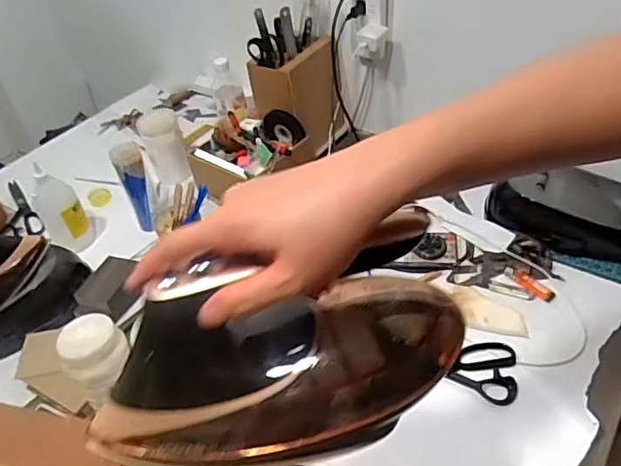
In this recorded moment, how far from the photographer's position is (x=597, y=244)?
911mm

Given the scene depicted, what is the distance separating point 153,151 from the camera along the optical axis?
117.9 centimetres

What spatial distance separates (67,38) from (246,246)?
1865mm

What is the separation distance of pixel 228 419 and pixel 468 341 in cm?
55.3

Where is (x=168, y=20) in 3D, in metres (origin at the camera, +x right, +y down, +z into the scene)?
(-0.461, -0.691, 1.716)

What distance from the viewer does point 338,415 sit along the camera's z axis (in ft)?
1.117

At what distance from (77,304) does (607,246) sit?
0.909 m

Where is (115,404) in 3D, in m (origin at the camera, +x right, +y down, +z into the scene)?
(-0.123, 0.107, 0.348)

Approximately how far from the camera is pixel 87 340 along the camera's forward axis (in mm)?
697

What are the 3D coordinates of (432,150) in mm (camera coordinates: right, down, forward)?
(67, -46, 293)

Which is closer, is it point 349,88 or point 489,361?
point 489,361

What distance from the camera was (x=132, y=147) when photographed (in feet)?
3.293

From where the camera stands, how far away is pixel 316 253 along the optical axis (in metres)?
0.285

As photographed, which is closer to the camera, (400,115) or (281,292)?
(281,292)

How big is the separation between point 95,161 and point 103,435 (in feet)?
3.691

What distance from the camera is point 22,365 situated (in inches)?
32.36

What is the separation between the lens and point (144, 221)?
43.45 inches

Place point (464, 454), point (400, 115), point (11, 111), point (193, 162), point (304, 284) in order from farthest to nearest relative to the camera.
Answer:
1. point (11, 111)
2. point (400, 115)
3. point (193, 162)
4. point (464, 454)
5. point (304, 284)

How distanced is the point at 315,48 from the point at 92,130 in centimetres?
67.7

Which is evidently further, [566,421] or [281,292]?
[566,421]

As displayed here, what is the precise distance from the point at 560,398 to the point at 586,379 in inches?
2.06

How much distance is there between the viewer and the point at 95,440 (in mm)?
363

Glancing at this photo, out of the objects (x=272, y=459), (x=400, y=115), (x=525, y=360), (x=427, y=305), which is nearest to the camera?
(x=272, y=459)
